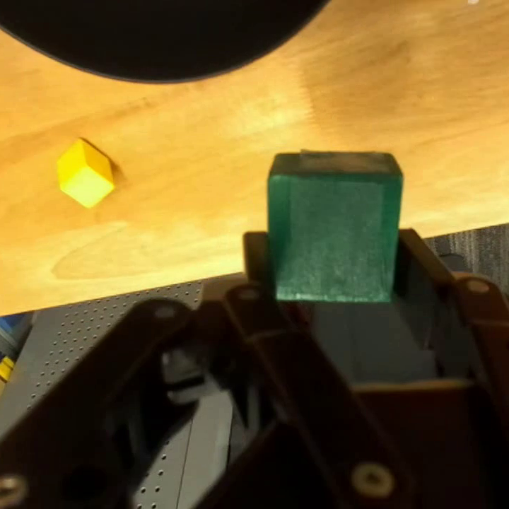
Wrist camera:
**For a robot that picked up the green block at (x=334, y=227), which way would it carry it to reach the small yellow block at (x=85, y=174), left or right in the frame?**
left

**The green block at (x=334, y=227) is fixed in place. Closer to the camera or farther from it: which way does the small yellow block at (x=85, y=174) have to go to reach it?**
closer

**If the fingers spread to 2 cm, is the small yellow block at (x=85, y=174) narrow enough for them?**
No

